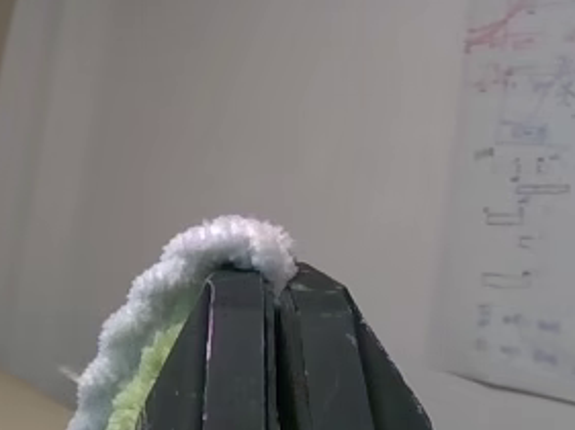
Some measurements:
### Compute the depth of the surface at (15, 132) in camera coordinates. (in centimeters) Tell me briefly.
Around 216 centimetres.

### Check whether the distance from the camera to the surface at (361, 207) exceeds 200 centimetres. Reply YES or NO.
NO.

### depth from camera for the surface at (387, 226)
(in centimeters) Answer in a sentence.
That's 141 centimetres.

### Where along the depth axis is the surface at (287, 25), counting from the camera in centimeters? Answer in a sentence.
Its depth is about 166 centimetres.

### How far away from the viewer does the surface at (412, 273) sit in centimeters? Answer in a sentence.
The camera is 137 centimetres from the surface at (412, 273).

